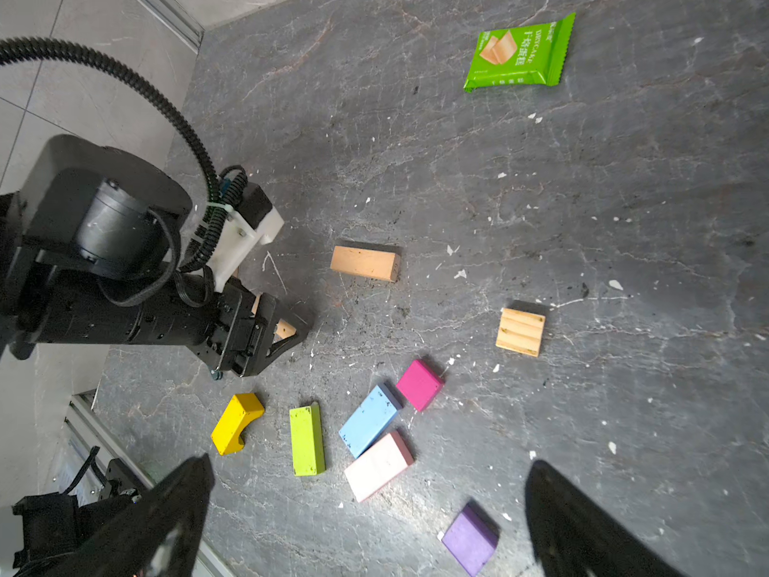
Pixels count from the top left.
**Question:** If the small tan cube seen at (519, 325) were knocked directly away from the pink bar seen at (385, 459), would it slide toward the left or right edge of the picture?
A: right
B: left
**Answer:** A

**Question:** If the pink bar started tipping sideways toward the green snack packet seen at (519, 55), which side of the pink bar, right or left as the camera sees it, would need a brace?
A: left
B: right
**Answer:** B

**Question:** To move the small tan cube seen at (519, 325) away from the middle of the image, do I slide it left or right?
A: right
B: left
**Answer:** A

